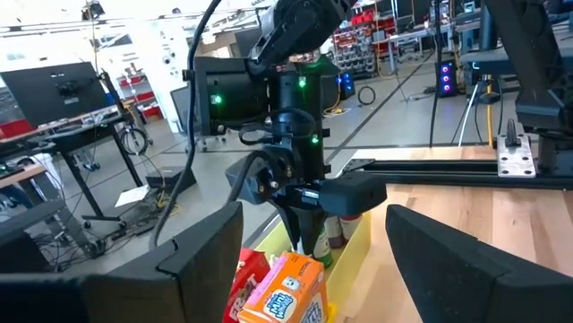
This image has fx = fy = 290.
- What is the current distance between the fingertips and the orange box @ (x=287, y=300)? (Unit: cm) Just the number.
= 14.4
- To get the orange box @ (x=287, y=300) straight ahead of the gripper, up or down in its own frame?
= down
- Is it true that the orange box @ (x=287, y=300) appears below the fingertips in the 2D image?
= yes
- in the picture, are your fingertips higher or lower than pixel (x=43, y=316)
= higher
